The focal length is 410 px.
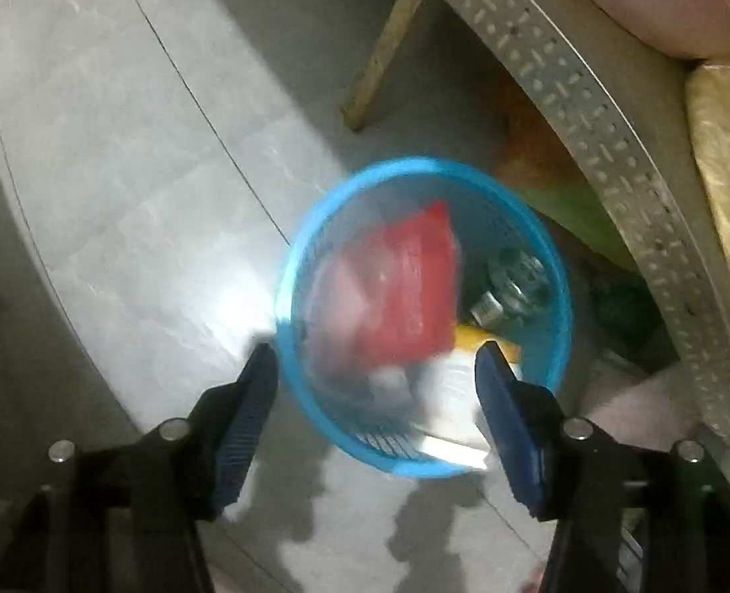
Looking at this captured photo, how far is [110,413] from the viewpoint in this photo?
0.432 m

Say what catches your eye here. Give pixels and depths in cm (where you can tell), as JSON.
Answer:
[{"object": "red packet", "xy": [409, 286]}, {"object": "blue plastic basket", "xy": [549, 253]}, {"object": "crushed can", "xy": [516, 283], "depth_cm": 35.4}, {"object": "wooden leg", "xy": [386, 47], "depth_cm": 35.5}]

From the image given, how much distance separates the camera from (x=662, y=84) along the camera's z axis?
217 mm

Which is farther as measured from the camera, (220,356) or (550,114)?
(220,356)

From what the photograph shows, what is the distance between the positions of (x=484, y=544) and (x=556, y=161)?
22.60 inches

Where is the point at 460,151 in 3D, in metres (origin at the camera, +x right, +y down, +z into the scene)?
(0.146, -0.221, 0.585)

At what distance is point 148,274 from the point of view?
1.507 feet

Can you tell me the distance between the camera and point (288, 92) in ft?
1.731

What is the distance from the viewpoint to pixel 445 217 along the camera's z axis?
348 mm

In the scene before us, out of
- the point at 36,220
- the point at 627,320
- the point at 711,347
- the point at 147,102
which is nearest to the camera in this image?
the point at 711,347

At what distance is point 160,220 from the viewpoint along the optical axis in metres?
0.469

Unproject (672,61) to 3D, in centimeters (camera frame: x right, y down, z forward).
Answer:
(26.2, -19.0, 22.8)

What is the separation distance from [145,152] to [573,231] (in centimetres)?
57.4

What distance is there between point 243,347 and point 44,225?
32.7 centimetres

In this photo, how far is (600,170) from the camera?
0.227 meters

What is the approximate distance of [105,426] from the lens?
0.429m

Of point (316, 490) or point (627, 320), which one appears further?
point (627, 320)

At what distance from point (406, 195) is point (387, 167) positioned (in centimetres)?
3.7
